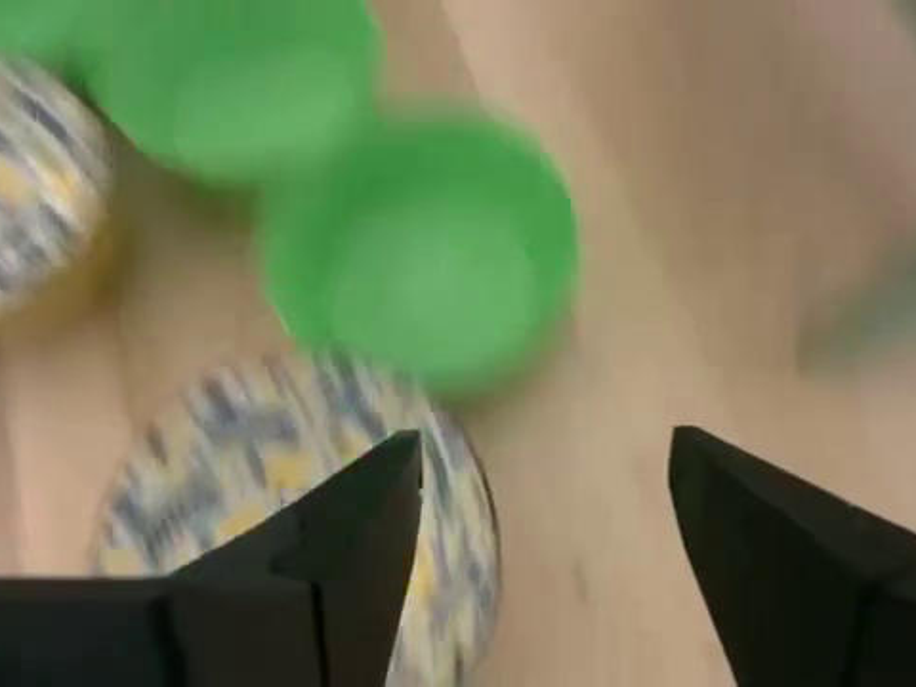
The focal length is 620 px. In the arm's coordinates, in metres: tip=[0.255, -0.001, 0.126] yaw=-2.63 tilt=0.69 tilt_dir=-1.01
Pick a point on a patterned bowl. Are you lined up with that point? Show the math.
Patterned bowl: pixel (281, 416)
Spot straight below the gripper: (524, 508)
Error right in the picture ≈ -0.080 m
Error up in the picture ≈ 0.025 m
Picture right, in the arm's axes = (cos(yaw), sin(yaw)) = (cos(-2.63), sin(-2.63)) = (-0.872, -0.490)
Picture up, in the arm's axes = (-sin(yaw), cos(yaw)) = (0.490, -0.872)
Move = error right × picture right + error up × picture up = -0.080 × (-0.872, -0.490) + 0.025 × (0.490, -0.872) = (0.082, 0.017) m
New position = tip + move = (0.255, -0.001) + (0.082, 0.017) = (0.337, 0.016) m
Length of the move = √(0.082² + 0.017²) = 0.084 m
Lined up (within 0.02 m)? 0.084 ≥ 0.02, so no
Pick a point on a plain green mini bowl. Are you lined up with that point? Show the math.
Plain green mini bowl: pixel (416, 241)
Spot straight below the gripper: (524, 508)
Error right in the picture ≈ -0.044 m
Error up in the picture ≈ 0.108 m
Picture right, in the arm's axes = (cos(yaw), sin(yaw)) = (cos(-2.63), sin(-2.63)) = (-0.872, -0.490)
Picture up, in the arm's axes = (-sin(yaw), cos(yaw)) = (0.490, -0.872)
Move = error right × picture right + error up × picture up = -0.044 × (-0.872, -0.490) + 0.108 × (0.490, -0.872) = (0.091, -0.073) m
New position = tip + move = (0.255, -0.001) + (0.091, -0.073) = (0.346, -0.074) m
Length of the move = √(0.091² + (-0.073)²) = 0.117 m
Lined up (within 0.02 m)? 0.117 ≥ 0.02, so no
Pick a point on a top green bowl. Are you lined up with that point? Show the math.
Top green bowl: pixel (231, 79)
Spot straight below the gripper: (524, 508)
Error right in the picture ≈ -0.138 m
Error up in the picture ≈ 0.199 m
Picture right, in the arm's axes = (cos(yaw), sin(yaw)) = (cos(-2.63), sin(-2.63)) = (-0.872, -0.490)
Picture up, in the arm's axes = (-sin(yaw), cos(yaw)) = (0.490, -0.872)
Move = error right × picture right + error up × picture up = -0.138 × (-0.872, -0.490) + 0.199 × (0.490, -0.872) = (0.218, -0.106) m
New position = tip + move = (0.255, -0.001) + (0.218, -0.106) = (0.473, -0.107) m
Length of the move = √(0.218² + (-0.106)²) = 0.242 m
Lined up (within 0.02 m)? 0.242 ≥ 0.02, so no
